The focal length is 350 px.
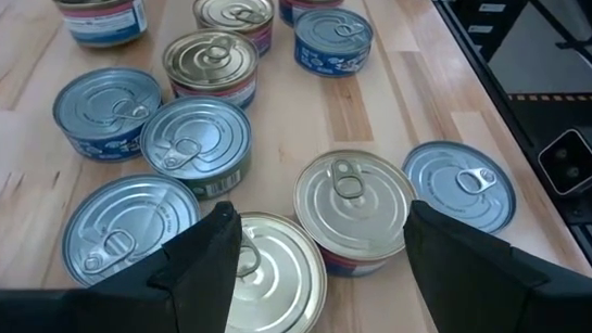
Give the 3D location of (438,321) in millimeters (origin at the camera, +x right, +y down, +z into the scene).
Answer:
(35, 38, 88)

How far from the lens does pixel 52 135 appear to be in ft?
0.99

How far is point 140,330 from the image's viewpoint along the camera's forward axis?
0.05 m

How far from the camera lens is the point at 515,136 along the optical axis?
347 mm

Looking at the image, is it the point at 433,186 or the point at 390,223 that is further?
the point at 433,186

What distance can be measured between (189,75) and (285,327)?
0.713 feet

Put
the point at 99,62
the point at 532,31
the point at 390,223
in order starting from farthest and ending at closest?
1. the point at 532,31
2. the point at 99,62
3. the point at 390,223

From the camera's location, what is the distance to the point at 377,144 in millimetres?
326

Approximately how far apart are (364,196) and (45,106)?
30.3 cm

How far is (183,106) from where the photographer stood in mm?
289

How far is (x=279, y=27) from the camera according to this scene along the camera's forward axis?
1.397ft

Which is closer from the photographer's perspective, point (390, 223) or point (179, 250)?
point (179, 250)

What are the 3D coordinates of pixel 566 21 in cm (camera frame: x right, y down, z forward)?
(172.8, -93.2, 224.0)

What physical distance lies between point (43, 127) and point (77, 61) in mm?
94

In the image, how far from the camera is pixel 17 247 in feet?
0.79

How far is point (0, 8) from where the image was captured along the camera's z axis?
16.00 inches

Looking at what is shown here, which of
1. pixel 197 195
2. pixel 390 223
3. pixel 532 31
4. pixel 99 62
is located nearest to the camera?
pixel 390 223

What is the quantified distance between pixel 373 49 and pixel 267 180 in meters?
0.23

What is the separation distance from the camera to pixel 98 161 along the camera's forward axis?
288 millimetres

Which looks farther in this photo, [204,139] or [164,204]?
[204,139]

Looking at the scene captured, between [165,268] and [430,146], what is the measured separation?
262 millimetres

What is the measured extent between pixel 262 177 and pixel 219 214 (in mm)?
198

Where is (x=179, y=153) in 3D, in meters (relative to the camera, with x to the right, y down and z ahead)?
(-0.088, -0.010, 0.265)
